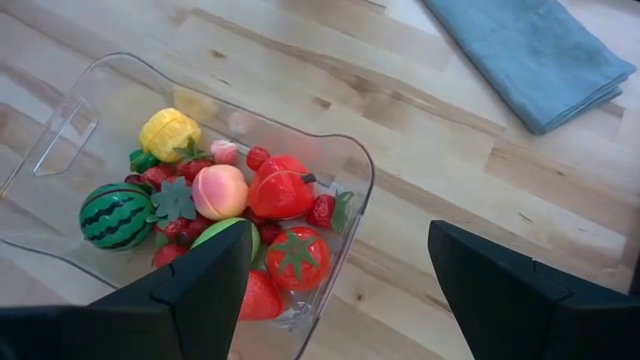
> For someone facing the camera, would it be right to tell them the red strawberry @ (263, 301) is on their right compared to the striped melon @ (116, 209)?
No.
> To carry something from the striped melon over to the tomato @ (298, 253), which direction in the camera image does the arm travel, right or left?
Right.
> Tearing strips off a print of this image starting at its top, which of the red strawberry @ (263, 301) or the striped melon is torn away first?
The striped melon.
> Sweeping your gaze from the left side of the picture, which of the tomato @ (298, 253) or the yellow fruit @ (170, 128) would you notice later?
The tomato.
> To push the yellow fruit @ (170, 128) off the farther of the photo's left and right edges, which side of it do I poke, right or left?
Left.
